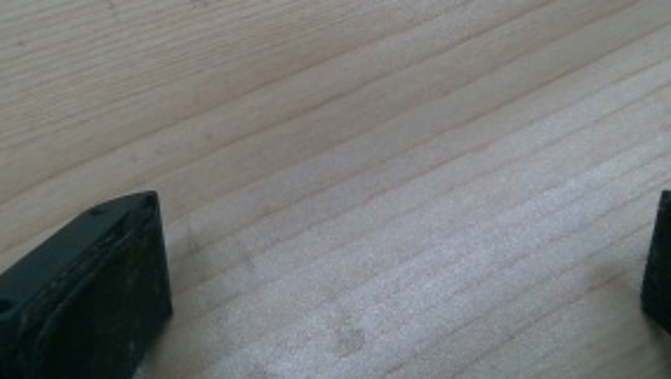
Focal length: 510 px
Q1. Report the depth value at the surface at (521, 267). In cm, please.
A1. Around 10.0 cm

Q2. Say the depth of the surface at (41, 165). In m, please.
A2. Around 0.114 m

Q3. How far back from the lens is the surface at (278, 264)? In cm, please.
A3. Around 10.2 cm

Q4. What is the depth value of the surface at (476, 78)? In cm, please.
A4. Around 12.1 cm

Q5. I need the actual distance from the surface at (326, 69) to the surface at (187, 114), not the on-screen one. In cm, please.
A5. Around 3.4 cm

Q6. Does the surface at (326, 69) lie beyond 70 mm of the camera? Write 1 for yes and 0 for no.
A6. 1

